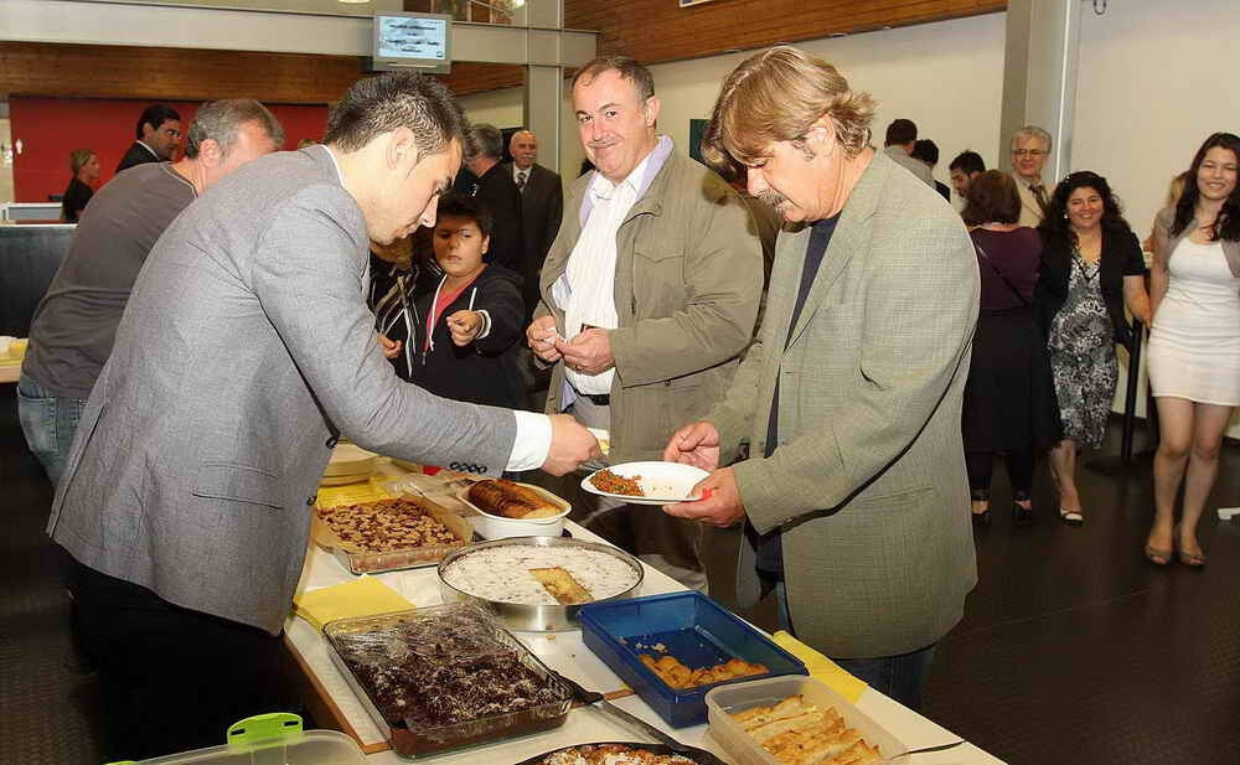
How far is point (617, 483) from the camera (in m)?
2.004
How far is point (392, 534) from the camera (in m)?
2.143
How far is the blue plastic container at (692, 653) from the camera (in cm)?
173.3
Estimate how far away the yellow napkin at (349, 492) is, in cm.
259.8
